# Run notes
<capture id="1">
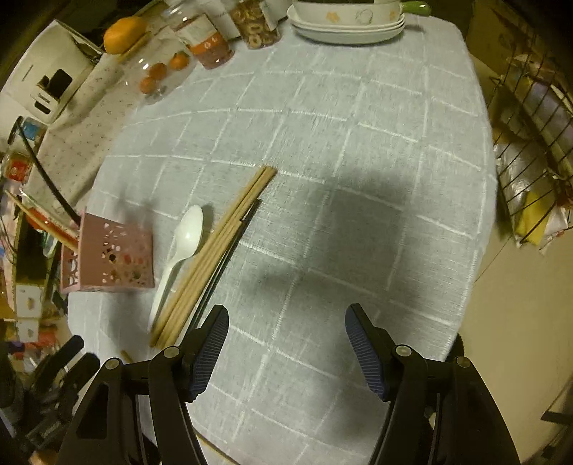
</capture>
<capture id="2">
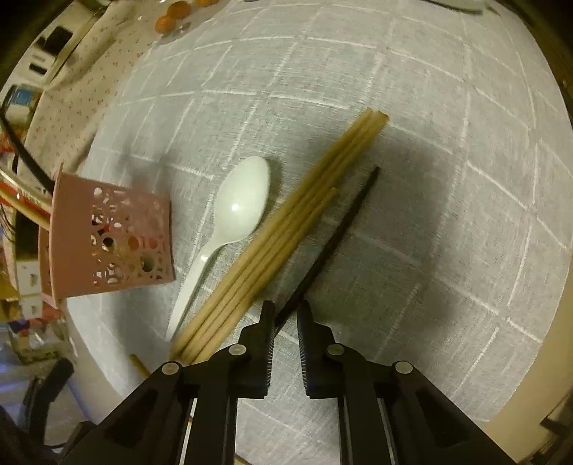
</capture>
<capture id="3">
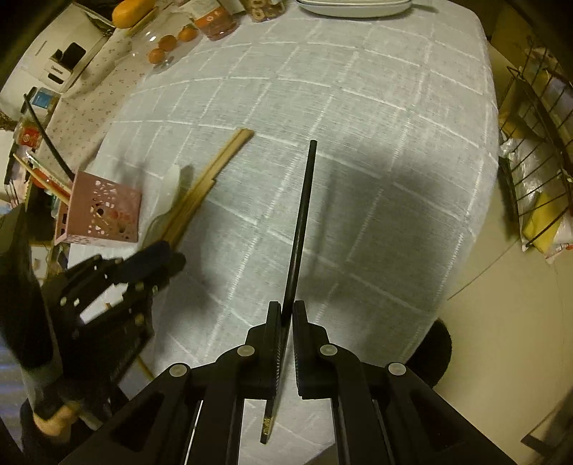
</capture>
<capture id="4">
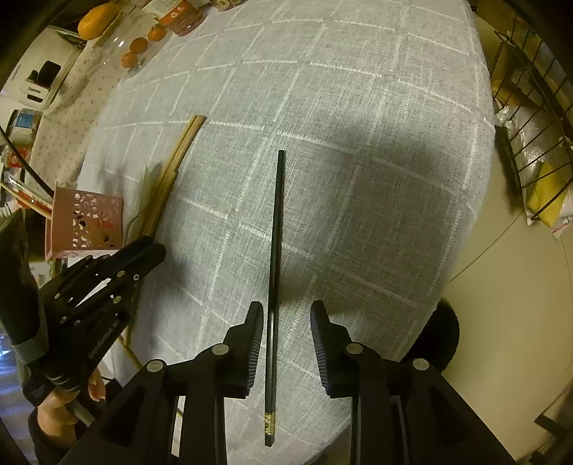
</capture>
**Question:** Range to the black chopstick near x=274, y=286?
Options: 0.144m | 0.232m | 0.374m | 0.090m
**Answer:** 0.144m

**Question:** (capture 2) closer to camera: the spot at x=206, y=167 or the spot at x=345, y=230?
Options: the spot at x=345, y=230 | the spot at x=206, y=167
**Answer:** the spot at x=345, y=230

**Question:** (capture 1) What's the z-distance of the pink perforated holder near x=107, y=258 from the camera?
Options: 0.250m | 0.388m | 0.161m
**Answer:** 0.161m

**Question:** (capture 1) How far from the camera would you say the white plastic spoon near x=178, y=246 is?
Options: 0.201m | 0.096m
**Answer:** 0.201m

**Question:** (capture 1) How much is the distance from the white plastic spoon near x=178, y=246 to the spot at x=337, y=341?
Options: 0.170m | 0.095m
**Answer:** 0.170m

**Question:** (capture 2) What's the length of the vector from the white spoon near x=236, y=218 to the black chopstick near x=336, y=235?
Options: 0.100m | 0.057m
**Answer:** 0.057m

